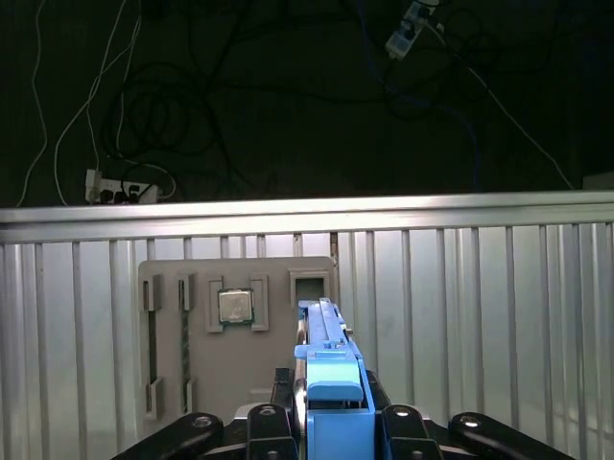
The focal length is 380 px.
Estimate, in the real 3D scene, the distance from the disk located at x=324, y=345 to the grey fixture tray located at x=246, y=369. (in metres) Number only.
0.283

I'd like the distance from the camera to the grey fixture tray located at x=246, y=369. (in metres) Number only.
0.401

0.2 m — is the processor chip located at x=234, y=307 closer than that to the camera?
no

